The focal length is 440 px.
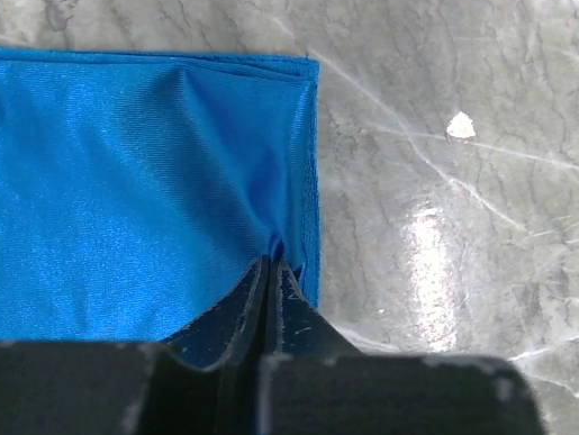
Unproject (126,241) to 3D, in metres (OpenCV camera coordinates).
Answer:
(-0.056, 0.008, 0.151)

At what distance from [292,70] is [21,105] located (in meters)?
0.090

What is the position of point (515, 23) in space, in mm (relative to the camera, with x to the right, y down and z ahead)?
(73, -63, 141)

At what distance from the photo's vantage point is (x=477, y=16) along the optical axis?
0.464 feet

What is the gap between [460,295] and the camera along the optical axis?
15.5 cm

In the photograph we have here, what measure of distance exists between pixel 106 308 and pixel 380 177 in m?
0.106

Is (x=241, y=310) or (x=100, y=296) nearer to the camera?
(x=241, y=310)

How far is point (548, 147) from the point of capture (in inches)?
5.79

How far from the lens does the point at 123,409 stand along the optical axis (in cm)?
3.4

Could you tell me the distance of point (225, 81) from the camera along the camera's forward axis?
0.468 feet

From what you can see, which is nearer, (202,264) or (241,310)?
(241,310)

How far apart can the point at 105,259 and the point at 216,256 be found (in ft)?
0.128

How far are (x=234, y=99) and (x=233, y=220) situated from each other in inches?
1.57

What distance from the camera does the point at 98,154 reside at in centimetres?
14.6

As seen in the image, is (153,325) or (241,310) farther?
(153,325)

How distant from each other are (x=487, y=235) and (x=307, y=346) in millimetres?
100

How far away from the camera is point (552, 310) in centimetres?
15.5

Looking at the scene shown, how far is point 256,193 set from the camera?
0.147m

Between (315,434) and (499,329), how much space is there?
14.9 cm

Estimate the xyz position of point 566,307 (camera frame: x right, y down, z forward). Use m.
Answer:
(0.098, 0.032, 0.155)

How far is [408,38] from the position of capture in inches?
5.64
